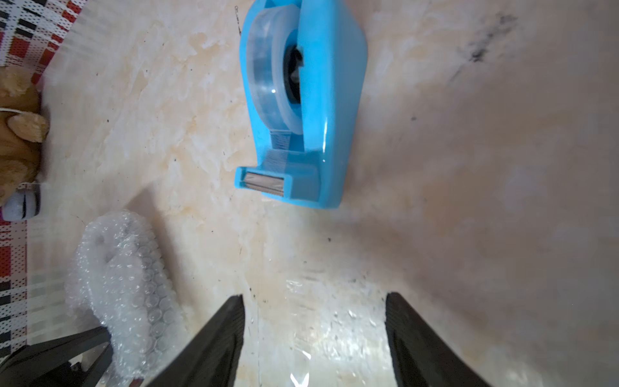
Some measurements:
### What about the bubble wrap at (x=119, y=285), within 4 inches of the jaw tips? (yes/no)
no

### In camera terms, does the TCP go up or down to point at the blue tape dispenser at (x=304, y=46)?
Shift up.

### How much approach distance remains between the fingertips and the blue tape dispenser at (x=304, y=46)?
Around 1.9 inches to go.

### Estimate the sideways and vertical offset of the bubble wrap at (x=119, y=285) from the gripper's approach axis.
It's 6.6 inches left and 2.6 inches down.

